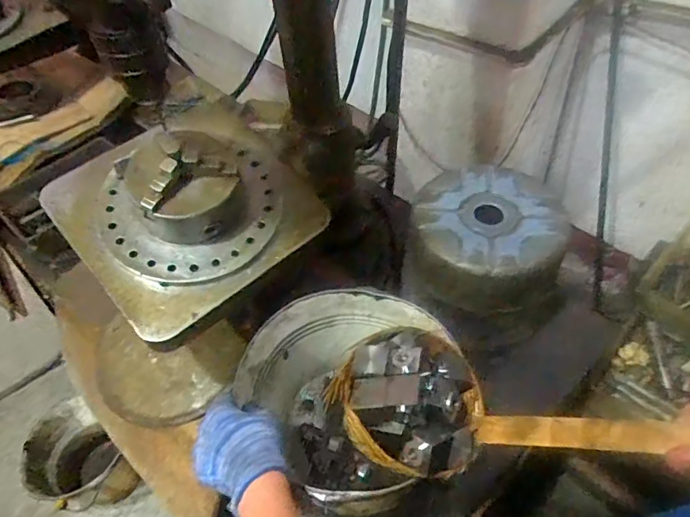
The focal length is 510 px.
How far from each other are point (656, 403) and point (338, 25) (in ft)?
4.844

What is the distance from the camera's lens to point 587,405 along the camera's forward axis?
0.940 meters

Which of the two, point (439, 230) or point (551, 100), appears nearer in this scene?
point (439, 230)

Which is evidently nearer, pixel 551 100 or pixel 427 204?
pixel 427 204

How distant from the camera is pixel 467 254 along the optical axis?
677 millimetres

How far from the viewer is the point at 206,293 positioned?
22.09 inches

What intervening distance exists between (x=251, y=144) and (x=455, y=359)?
38.3 centimetres

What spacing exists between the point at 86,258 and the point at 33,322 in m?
0.770

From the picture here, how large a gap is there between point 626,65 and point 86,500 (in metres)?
1.561

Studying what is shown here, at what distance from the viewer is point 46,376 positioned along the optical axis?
1.498 metres

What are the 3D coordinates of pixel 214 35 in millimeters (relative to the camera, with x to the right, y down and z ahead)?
(-573, -978, 2217)

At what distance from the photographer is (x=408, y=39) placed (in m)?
1.149

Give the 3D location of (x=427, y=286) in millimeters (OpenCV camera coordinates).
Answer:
(120, 40, 731)

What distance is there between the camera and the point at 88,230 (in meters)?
0.584

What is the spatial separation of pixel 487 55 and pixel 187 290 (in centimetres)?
78.4

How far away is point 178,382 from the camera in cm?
69.3

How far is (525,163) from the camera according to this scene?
134.8cm

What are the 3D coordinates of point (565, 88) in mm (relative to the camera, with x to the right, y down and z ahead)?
(514, -397, 1180)

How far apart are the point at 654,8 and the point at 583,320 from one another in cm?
63.0

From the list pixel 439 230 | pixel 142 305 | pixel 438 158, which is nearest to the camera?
pixel 142 305

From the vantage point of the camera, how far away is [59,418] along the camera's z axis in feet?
4.140

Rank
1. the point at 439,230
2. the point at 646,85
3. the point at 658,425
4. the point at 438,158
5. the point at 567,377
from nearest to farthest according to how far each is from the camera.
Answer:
the point at 658,425
the point at 439,230
the point at 567,377
the point at 646,85
the point at 438,158

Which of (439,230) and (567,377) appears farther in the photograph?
(567,377)
